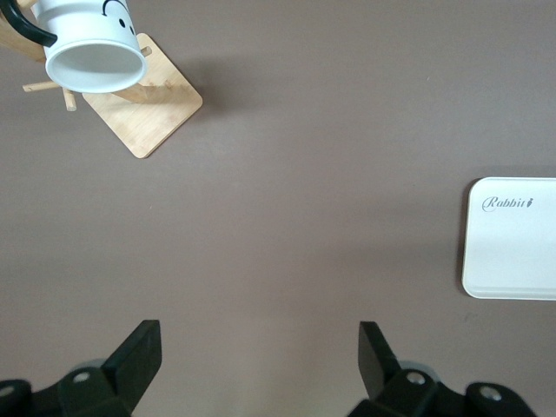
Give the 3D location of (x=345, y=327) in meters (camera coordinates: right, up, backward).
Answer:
(0.122, -0.218, -0.637)

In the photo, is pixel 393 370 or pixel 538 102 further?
pixel 538 102

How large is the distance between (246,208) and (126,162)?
0.779ft

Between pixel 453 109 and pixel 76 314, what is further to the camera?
pixel 76 314

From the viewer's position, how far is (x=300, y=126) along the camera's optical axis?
0.596m

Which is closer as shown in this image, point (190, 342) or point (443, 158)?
point (443, 158)

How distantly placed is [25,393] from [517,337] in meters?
0.758

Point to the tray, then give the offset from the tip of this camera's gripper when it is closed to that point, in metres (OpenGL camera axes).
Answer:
[512, 248], offset (0.429, -0.002, -0.437)

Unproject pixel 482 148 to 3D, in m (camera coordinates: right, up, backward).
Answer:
(0.355, 0.111, -0.587)

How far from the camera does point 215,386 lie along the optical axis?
0.663 metres

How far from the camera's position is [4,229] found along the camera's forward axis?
64.3cm

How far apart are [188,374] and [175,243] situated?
26.5cm

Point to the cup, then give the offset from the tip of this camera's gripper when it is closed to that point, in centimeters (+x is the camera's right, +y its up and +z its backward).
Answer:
(97,62), offset (-19.4, 22.9, -20.9)

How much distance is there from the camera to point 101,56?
367 millimetres

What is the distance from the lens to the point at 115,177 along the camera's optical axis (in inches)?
24.48

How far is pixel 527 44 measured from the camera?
0.564 m

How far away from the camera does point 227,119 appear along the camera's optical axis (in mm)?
600

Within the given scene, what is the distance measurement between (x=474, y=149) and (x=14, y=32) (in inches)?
25.66

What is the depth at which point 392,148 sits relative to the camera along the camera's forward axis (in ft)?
1.949
